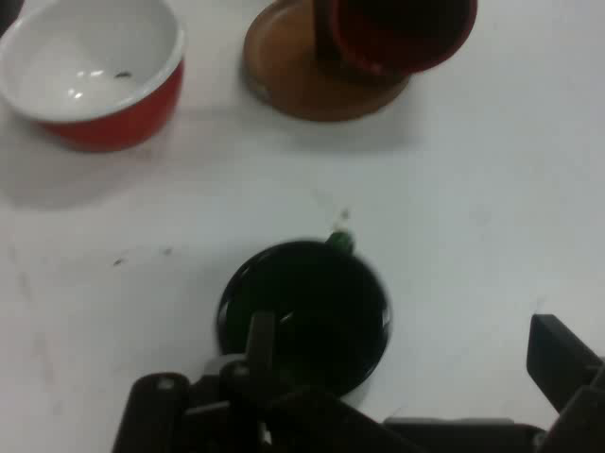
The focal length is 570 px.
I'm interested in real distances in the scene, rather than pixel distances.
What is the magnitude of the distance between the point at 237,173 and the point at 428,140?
0.154 meters

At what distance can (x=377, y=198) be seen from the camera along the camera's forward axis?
0.432 m

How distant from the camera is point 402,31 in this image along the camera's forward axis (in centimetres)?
44.4

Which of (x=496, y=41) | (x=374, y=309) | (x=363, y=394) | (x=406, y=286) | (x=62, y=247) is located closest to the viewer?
(x=374, y=309)

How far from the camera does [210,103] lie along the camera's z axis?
49.4cm

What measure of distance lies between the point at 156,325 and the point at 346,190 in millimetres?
170

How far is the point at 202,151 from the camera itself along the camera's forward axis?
468 millimetres

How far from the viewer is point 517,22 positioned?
20.30 inches

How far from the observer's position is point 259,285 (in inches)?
12.89

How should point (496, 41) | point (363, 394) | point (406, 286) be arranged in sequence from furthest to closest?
point (496, 41) → point (406, 286) → point (363, 394)

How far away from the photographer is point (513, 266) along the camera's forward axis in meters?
0.395

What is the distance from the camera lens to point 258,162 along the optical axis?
458mm

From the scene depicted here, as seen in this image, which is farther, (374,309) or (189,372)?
(189,372)

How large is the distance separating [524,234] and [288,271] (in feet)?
0.589

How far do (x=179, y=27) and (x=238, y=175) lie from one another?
4.73 inches

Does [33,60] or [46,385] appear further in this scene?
[33,60]

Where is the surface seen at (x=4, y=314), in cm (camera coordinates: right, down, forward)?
(-21.0, 6.3, 40.6)

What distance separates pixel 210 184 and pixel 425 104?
0.189 metres

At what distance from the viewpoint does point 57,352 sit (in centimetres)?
38.9

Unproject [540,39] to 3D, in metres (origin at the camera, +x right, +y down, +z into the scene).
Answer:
(0.206, -0.163, 0.502)

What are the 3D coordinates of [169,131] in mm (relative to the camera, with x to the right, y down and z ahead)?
(-112, -79, 481)

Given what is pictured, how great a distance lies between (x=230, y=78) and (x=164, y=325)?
0.232 meters

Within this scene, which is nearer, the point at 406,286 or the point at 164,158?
the point at 406,286
